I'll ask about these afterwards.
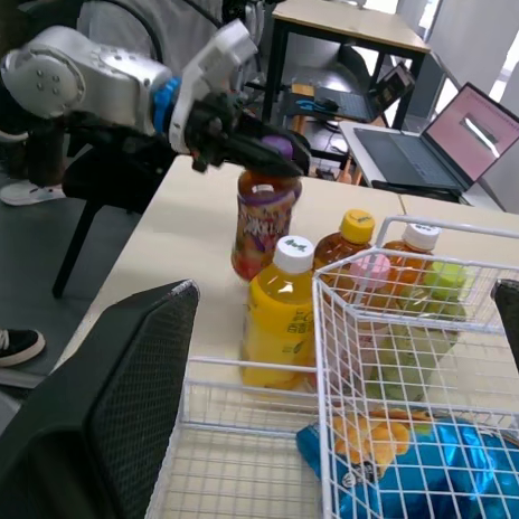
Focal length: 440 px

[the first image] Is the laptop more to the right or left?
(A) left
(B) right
(B)
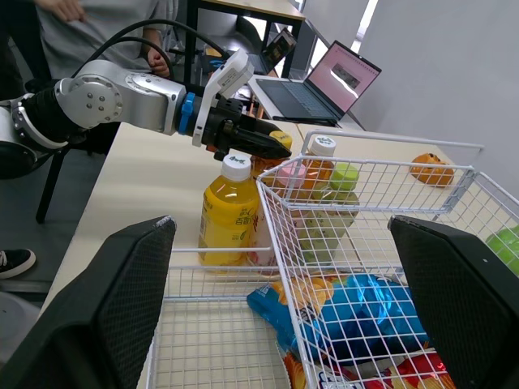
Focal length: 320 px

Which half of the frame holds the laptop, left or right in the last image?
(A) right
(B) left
(A)
